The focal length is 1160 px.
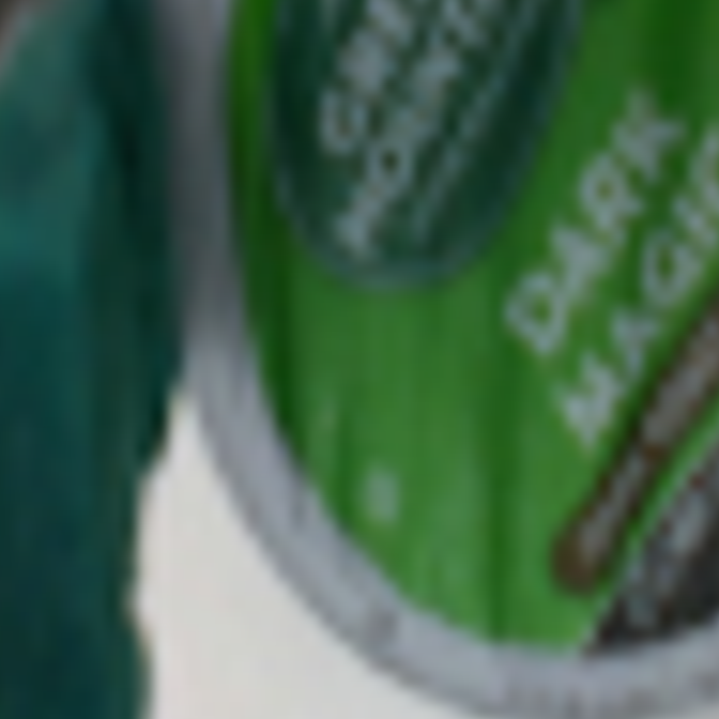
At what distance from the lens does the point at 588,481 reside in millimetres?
111

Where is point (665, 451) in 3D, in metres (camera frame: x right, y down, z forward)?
(0.029, 0.009, 0.107)

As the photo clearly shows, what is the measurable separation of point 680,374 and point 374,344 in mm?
31

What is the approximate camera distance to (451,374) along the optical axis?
0.11m

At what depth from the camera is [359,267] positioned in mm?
115

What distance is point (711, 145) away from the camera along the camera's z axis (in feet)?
0.32

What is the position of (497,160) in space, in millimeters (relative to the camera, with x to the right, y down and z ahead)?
(13, -18, 106)

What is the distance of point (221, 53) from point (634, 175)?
4.3 cm

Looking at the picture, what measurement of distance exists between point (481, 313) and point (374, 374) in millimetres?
14

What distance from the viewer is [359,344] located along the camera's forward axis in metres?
0.12

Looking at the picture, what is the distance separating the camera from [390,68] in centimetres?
10.8

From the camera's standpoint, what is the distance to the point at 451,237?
110mm

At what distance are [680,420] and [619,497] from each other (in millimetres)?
10

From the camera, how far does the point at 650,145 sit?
0.324ft

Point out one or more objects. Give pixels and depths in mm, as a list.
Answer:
- kcup (573, 175): 103 mm
